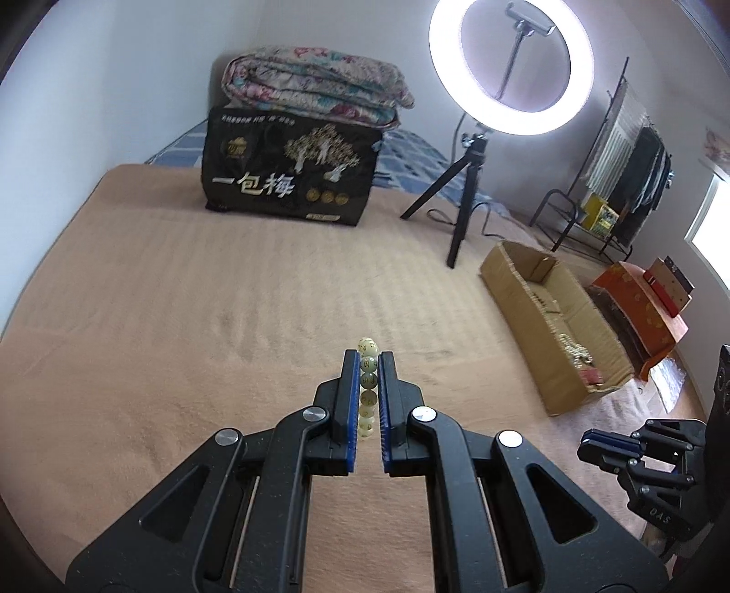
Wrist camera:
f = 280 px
What distance separates the black tripod @ 468,189 from the tan blanket @ 182,292, in metres? Answer: 0.392 meters
Depth reading at the folded floral quilt @ 315,86, in metres? Answer: 0.829 meters
Depth of the tan blanket @ 182,292 from the viewer, in metres? Answer: 0.232 meters
Distance of the black tripod @ 468,189 from the lens, in metres? Answer: 0.378 meters
The point at 168,350 and the black bag @ 287,168: which is further from the camera? Answer: the black bag @ 287,168
Not the pixel distance, the real one: how far is the point at 516,206 from the black bag @ 287,168, in metres? Answer: 2.193 meters
0.2 meters: is the point at 384,293 farther than that from the camera? Answer: yes
Of the point at 160,321 and the point at 516,206, is the latter farther from the camera? Answer: yes
